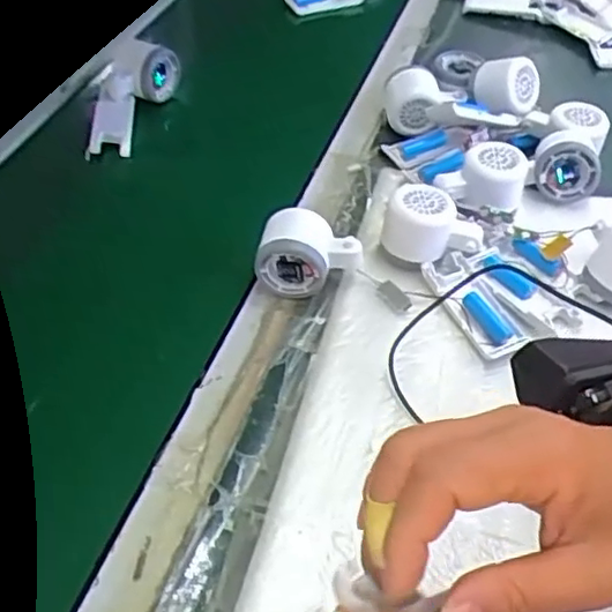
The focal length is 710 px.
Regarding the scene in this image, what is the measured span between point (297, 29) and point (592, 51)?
0.41 m

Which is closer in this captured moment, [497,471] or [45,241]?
[497,471]

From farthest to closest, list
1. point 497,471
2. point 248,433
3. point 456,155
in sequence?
point 456,155, point 248,433, point 497,471

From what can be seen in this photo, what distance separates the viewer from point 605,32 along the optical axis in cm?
89.5

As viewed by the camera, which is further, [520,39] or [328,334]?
[520,39]

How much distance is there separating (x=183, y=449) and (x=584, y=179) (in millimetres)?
443

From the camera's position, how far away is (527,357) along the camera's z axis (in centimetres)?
31.4

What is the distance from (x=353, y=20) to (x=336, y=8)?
0.06 meters

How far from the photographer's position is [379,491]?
0.25 metres

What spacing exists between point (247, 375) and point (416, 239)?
17.7cm

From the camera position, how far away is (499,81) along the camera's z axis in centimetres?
74.2

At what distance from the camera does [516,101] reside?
0.72m

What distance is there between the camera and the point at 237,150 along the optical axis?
4.381ft

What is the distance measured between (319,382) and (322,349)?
0.03 metres

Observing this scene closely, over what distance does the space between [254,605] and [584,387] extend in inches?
9.37

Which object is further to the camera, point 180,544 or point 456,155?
point 456,155

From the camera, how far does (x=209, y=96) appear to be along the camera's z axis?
122.0 centimetres

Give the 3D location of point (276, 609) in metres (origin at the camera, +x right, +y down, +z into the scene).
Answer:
(-0.017, 0.179, 0.417)

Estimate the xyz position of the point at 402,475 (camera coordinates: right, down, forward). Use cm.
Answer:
(3.3, 5.8, 24.4)

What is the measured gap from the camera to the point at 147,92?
802mm

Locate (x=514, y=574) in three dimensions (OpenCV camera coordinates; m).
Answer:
(0.070, 0.090, 0.236)

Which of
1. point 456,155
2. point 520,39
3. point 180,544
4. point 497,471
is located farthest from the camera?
point 520,39

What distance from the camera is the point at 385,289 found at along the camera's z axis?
0.58 m
